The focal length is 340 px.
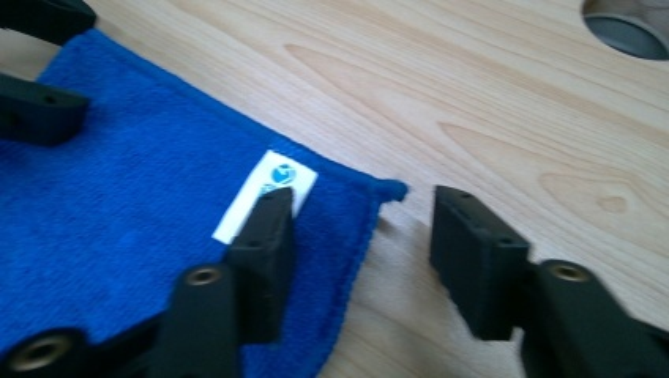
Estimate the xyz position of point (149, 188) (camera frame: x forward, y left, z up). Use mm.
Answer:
(117, 63, 0)

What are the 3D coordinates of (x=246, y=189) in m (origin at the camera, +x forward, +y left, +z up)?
(0.112, 0.028, 0.000)

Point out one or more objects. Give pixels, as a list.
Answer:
- white label [250, 197]

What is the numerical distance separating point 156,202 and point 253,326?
0.069 metres

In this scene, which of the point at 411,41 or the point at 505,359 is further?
the point at 411,41

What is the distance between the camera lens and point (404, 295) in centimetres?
10.3

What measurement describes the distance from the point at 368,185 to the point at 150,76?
85 mm

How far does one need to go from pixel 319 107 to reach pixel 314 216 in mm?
55

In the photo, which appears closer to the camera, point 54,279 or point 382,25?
point 54,279

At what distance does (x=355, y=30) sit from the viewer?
0.155 m

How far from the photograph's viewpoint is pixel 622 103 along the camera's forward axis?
0.133 metres

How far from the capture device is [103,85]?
0.119 m

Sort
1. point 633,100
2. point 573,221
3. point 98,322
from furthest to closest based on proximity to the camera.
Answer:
point 633,100 > point 573,221 > point 98,322

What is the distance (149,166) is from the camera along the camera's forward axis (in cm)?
12.0

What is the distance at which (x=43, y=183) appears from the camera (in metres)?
0.119

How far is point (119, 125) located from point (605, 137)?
173 mm

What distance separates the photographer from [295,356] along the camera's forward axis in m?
0.082

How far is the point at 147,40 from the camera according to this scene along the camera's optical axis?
157 mm
